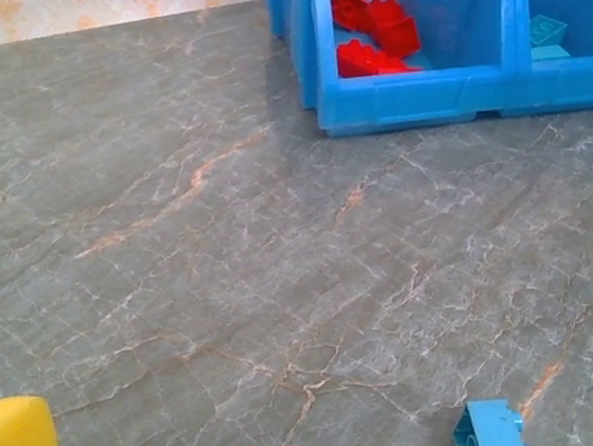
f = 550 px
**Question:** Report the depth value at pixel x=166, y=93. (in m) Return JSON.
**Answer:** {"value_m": 0.481}

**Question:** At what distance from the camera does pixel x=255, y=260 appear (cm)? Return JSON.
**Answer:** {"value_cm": 34.3}

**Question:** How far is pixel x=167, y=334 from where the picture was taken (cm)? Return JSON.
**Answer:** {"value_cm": 30.3}

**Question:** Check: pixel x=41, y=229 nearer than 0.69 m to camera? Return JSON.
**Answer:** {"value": true}

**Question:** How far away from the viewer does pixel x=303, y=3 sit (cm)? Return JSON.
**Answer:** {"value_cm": 38.9}

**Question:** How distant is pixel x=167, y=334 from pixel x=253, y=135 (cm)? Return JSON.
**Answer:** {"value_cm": 19.0}

